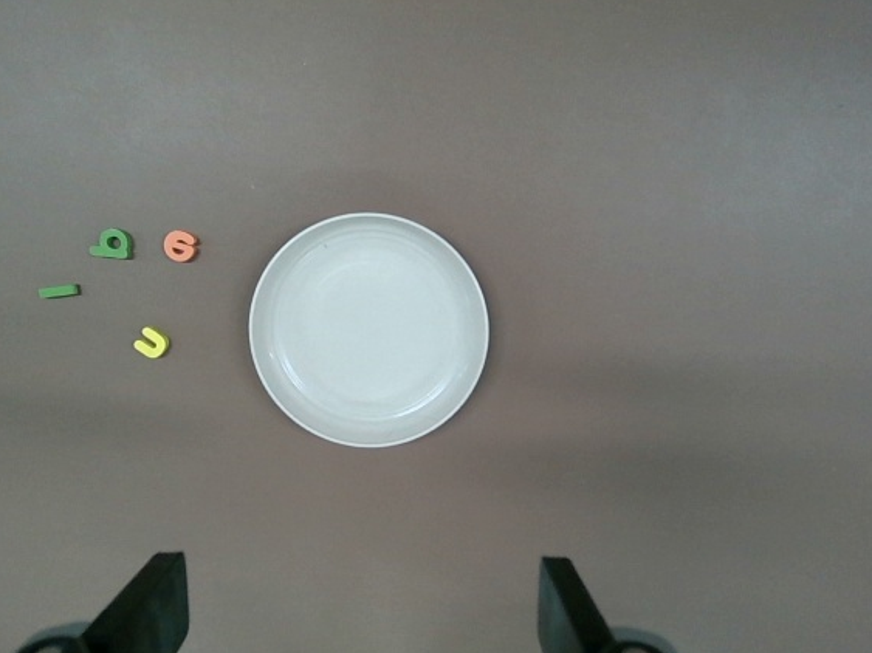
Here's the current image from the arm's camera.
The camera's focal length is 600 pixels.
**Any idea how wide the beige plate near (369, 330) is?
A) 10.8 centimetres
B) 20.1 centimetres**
B)

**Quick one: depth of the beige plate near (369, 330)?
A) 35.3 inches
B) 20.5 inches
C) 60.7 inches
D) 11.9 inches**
B)

